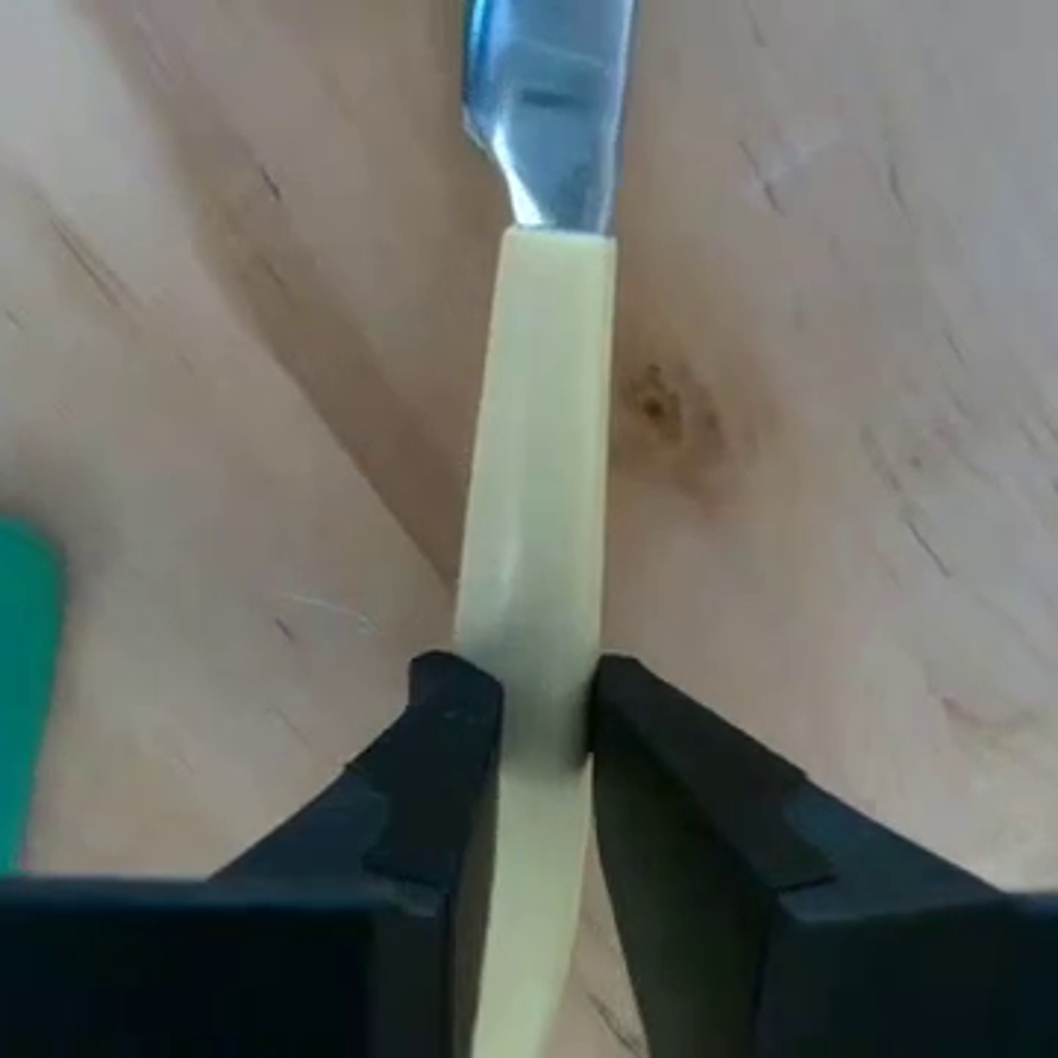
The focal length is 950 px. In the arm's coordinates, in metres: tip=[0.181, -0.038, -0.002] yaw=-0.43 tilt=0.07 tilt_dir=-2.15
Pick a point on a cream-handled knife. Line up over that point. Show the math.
Cream-handled knife: pixel (530, 559)
Spot straight below the gripper: (548, 704)
Offset right in the image ≈ -0.002 m
Offset up in the image ≈ 0.018 m
Image right, in the arm's axes = (cos(yaw), sin(yaw)) = (cos(-0.43), sin(-0.43)) = (0.909, -0.417)
Image up, in the arm's axes = (-sin(yaw), cos(yaw)) = (0.417, 0.909)
Move = offset right × image right + offset up × image up = -0.002 × (0.909, -0.417) + 0.018 × (0.417, 0.909) = (0.006, 0.017) m
Goal = tip + move = (0.181, -0.038) + (0.006, 0.017) = (0.187, -0.021) m
Length of the move = √(0.006² + 0.017²) = 0.018 m
Already lined up (within 0.02 m)? 0.018 < 0.02, so yes
